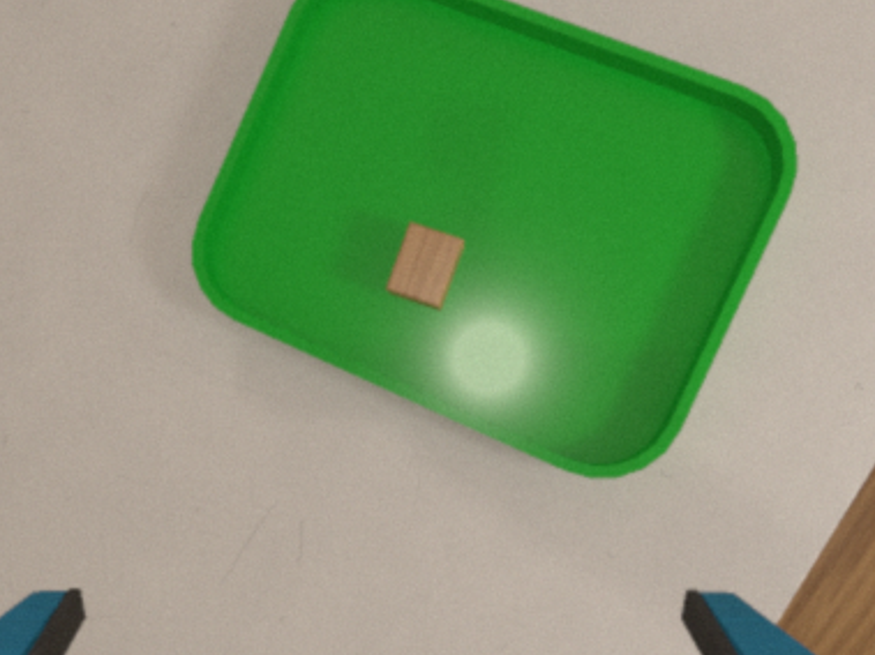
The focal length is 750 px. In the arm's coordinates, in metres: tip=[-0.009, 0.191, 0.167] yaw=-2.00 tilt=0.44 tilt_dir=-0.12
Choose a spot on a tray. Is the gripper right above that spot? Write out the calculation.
Tray: pixel (539, 187)
Spot straight below the gripper: (451, 486)
Gap right in the picture ≈ 0.042 m
Gap up in the picture ≈ 0.142 m
Picture right, in the arm's axes = (cos(yaw), sin(yaw)) = (cos(-2.00), sin(-2.00)) = (-0.416, -0.909)
Picture up, in the arm's axes = (-sin(yaw), cos(yaw)) = (0.909, -0.416)
Move = gap right * picture right + gap up * picture up = 0.042 * (-0.416, -0.909) + 0.142 * (0.909, -0.416) = (0.112, -0.097) m
Goal = tip + move = (-0.009, 0.191) + (0.112, -0.097) = (0.103, 0.094) m
Length of the move = sqrt(0.112^2 + (-0.097)^2) = 0.148 m
Lined up (within 0.02 m)? 0.148 >= 0.02, so no
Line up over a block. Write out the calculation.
Block: pixel (425, 266)
Spot straight below the gripper: (451, 486)
Gap right in the picture ≈ -0.011 m
Gap up in the picture ≈ 0.103 m
Picture right, in the arm's axes = (cos(yaw), sin(yaw)) = (cos(-2.00), sin(-2.00)) = (-0.416, -0.909)
Picture up, in the arm's axes = (-sin(yaw), cos(yaw)) = (0.909, -0.416)
Move = gap right * picture right + gap up * picture up = -0.011 * (-0.416, -0.909) + 0.103 * (0.909, -0.416) = (0.098, -0.033) m
Goal = tip + move = (-0.009, 0.191) + (0.098, -0.033) = (0.089, 0.158) m
Length of the move = sqrt(0.098^2 + (-0.033)^2) = 0.103 m
Already lined up (within 0.02 m)? 0.103 >= 0.02, so no
